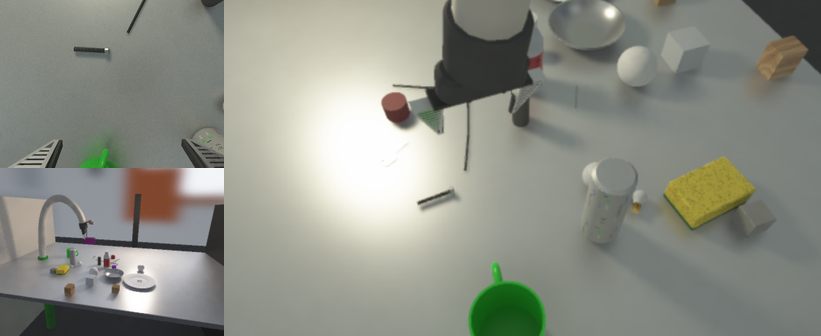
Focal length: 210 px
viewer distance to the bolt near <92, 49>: 320 millimeters
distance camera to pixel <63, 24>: 328 millimeters
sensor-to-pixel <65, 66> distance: 337 millimeters
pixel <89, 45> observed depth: 329 millimeters
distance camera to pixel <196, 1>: 305 millimeters
